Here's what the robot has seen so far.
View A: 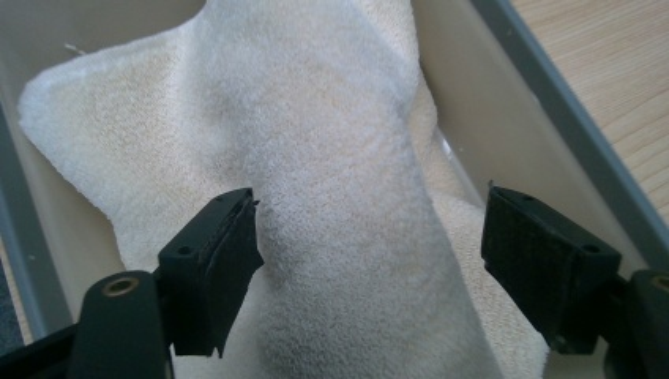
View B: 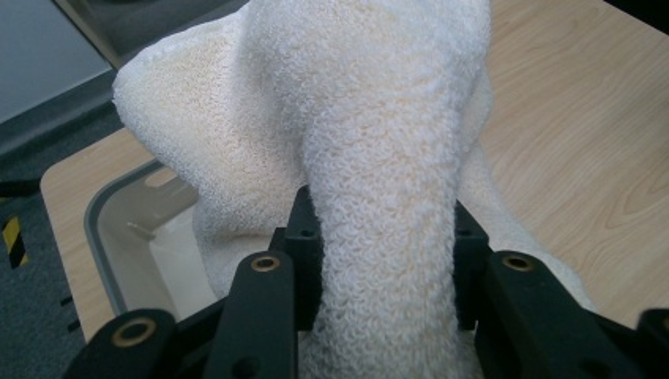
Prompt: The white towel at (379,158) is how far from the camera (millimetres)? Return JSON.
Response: {"estimate_mm": 75}

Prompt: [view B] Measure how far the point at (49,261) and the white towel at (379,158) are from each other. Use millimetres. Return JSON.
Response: {"estimate_mm": 1314}

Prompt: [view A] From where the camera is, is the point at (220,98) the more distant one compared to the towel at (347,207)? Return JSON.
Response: {"estimate": true}

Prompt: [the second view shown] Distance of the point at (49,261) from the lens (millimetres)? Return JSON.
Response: {"estimate_mm": 1031}

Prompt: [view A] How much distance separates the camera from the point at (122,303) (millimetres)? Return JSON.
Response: {"estimate_mm": 58}

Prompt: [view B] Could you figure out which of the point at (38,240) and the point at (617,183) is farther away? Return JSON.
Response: {"estimate": "point at (38,240)"}

